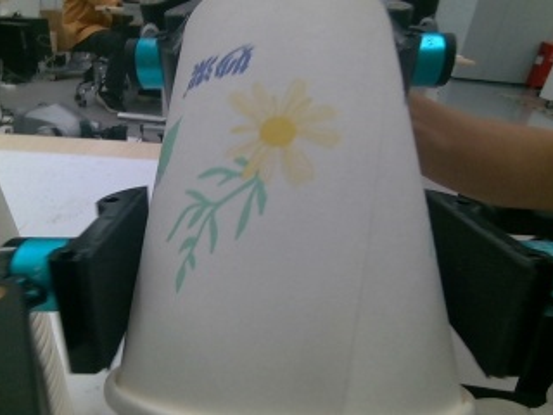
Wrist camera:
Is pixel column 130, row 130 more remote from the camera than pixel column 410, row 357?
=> yes
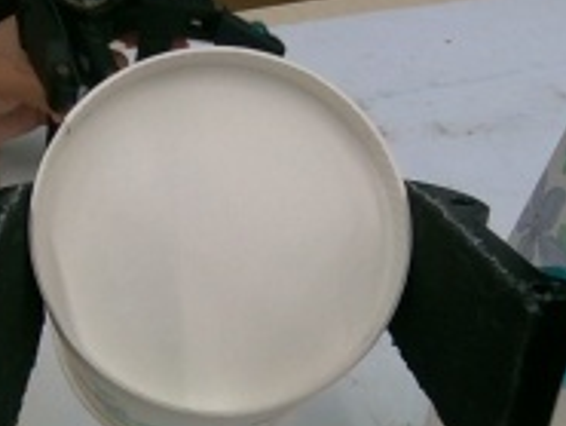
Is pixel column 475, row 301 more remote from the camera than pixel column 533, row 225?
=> no
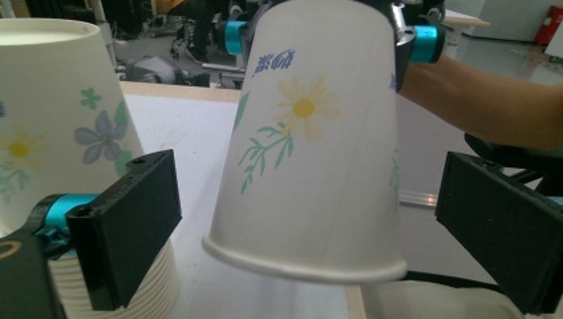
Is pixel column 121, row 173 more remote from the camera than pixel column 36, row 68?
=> yes
